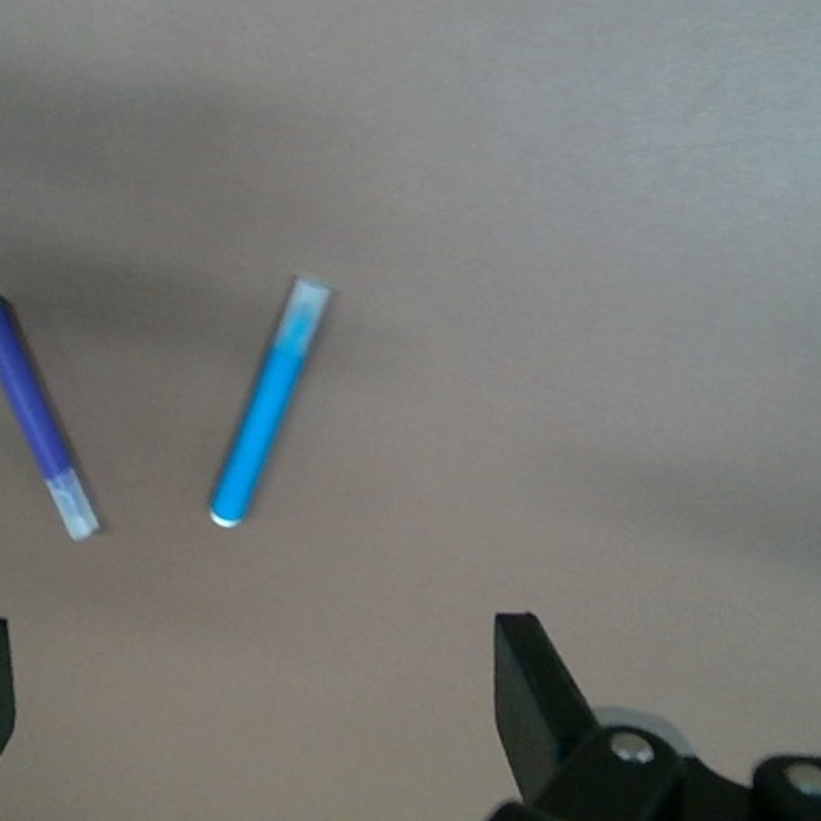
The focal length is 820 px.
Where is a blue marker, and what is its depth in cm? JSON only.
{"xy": [309, 295], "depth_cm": 38.3}
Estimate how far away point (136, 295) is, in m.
0.396
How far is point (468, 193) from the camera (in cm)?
36.5
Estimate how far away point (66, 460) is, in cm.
41.6
